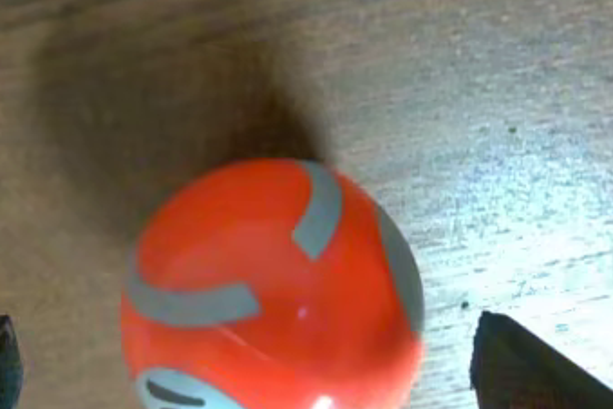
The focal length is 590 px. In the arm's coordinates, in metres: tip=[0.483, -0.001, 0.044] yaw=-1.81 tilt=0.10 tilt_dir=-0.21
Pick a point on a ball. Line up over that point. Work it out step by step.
Ball: at (270, 304)
Going straight down, the gripper lands at: (230, 349)
Error right in the image: about 0.006 m
Error up in the image: about 0.008 m
Image right, in the arm's axes = (cos(yaw), sin(yaw)) = (cos(-1.81), sin(-1.81)) = (-0.237, -0.972)
Image up, in the arm's axes = (-sin(yaw), cos(yaw)) = (0.972, -0.237)
Move = error right * image right + error up * image up = 0.006 * (-0.237, -0.972) + 0.008 * (0.972, -0.237) = (0.006, -0.008) m
Goal = tip + move = (0.483, -0.001) + (0.006, -0.008) = (0.489, -0.009) m
Length of the move = sqrt(0.006^2 + (-0.008)^2) = 0.010 m
Lined up before the move (within 0.02 m)? 0.010 < 0.02, so yes
